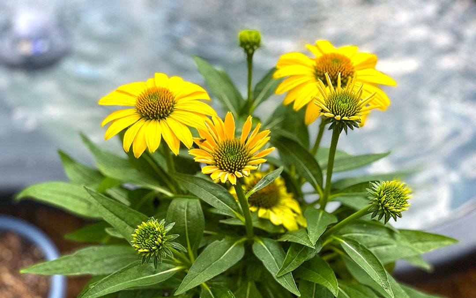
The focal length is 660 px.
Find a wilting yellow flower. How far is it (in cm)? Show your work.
Pixel: (331, 66)
Opposite edges: (274, 77), (392, 78)
Size in pixels = √((392 - 274)² + (78 - 77)²) = 118 px
Actual size ≈ 8.4 cm
Depth = focal length · actual size / size in pixels = 660 · 8.4 / 118 = 47.0 cm
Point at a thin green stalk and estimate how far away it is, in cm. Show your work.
Pixel: (329, 166)
Opposite edges: (323, 209), (336, 129)
Size in pixels = √((336 - 323)² + (209 - 129)²) = 81 px
Actual size ≈ 5.3 cm
Depth = focal length · actual size / size in pixels = 660 · 5.3 / 81 = 43.2 cm
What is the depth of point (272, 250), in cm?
44.5
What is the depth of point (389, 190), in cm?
39.7
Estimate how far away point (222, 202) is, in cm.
43.4
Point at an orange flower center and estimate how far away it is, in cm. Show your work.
Pixel: (155, 103)
Opposite edges: (135, 106), (174, 100)
Size in pixels = √((174 - 135)² + (106 - 100)²) = 39 px
Actual size ≈ 2.6 cm
Depth = focal length · actual size / size in pixels = 660 · 2.6 / 39 = 44.0 cm
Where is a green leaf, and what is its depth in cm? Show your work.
Pixel: (393, 240)
Opposite edges: (339, 233), (456, 242)
Size in pixels = √((456 - 339)² + (242 - 233)²) = 117 px
Actual size ≈ 8.6 cm
Depth = focal length · actual size / size in pixels = 660 · 8.6 / 117 = 48.5 cm
